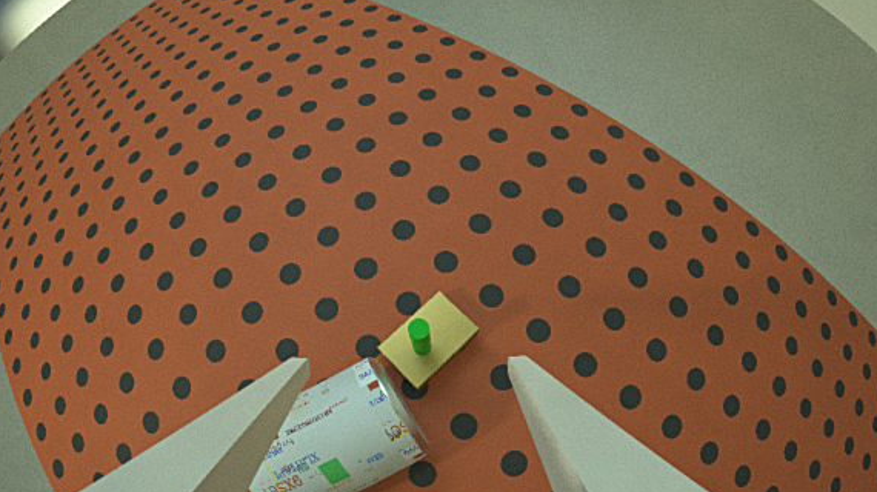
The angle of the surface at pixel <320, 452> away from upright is 79 deg.
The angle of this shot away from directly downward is 26 deg.
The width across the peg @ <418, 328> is 0.013 metres.
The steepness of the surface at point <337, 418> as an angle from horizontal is 9 deg.
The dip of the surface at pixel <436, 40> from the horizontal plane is 0 deg.
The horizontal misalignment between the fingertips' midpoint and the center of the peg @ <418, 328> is 0.035 metres.
